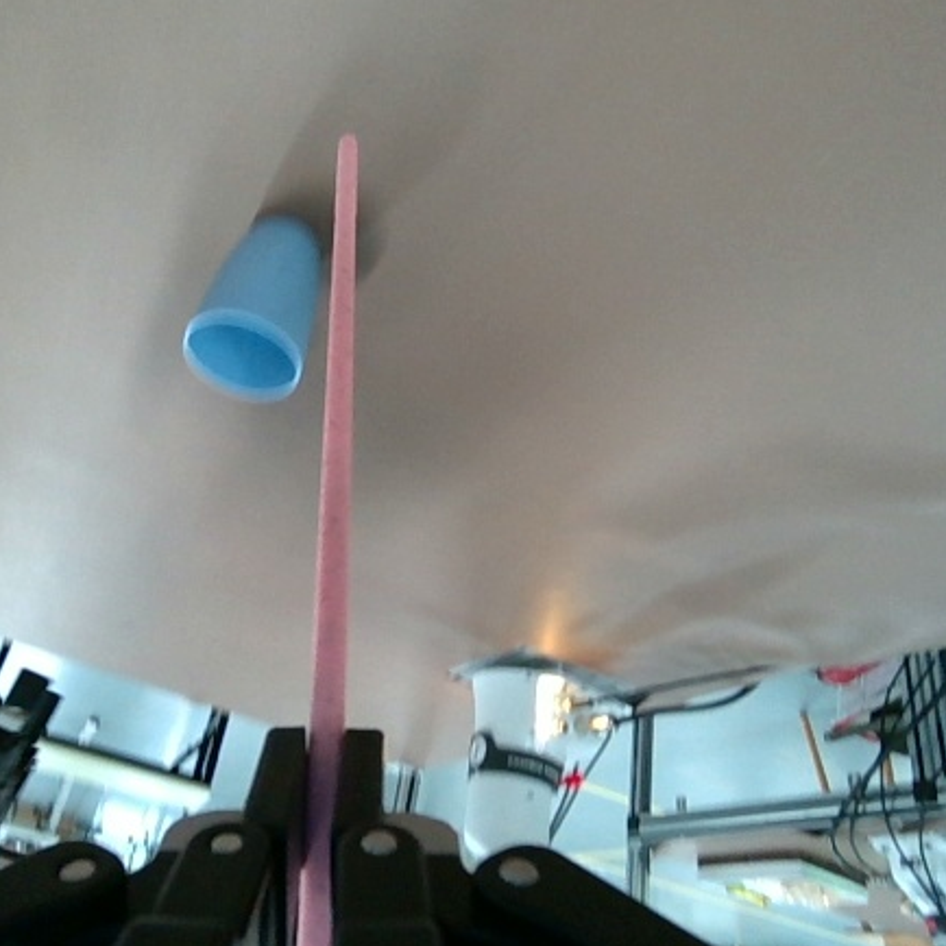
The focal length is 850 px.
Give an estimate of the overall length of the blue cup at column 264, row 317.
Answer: 0.126 meters
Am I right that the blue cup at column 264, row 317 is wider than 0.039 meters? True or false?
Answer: true
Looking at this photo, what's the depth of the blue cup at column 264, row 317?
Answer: 0.527 meters
